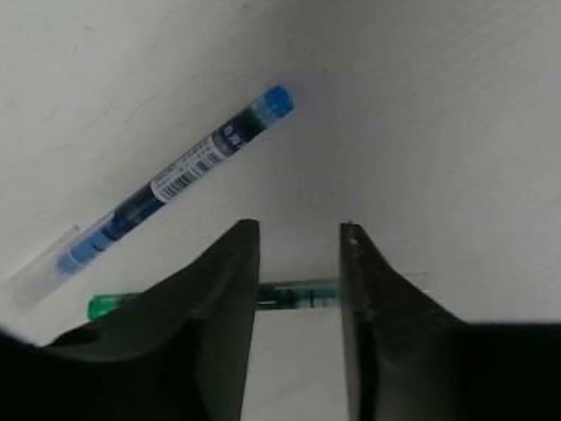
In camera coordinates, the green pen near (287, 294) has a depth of 9.6 inches.
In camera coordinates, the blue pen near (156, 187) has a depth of 8.1 inches.
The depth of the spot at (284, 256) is 9.1 inches.
